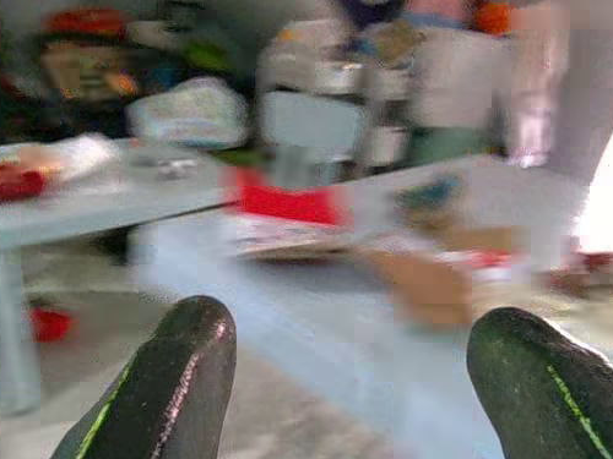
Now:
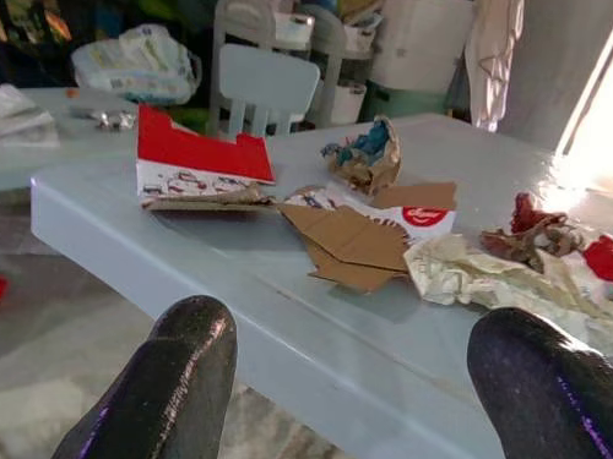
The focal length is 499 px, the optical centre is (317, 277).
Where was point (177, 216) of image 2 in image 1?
[266, 264]
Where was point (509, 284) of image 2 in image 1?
[570, 321]
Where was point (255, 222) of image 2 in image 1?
[334, 267]
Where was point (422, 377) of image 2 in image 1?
hidden
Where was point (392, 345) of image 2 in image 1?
hidden
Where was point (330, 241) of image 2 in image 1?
[403, 284]
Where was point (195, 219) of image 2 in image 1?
[283, 266]
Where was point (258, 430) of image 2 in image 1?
out of view
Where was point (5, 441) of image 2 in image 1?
out of view
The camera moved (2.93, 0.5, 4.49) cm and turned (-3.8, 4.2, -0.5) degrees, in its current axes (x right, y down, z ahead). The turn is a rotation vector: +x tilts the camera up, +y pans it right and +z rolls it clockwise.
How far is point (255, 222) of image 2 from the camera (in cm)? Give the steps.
Same point in image 1: (334, 267)
Lens distortion: small
Corrected for the turn = (334, 267) rotated by (3.8, -4.2, 0.5) degrees = (298, 234)
Disparity in x = 298 - 255 = 43 px
Pixels from centre = 298 - 317 = -19 px
Depth = (focal length * move right - pixels from centre * move ahead) / disparity = (499 * 2.93 - (-19) * 4.49) / 43 = (1462.07 - (-85.31)) / 43 = 1547.38 / 43 = 36.0 cm
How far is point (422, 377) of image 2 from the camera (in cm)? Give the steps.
Same point in image 1: hidden, so can't triangulate
Depth by eye: about 25.2 cm
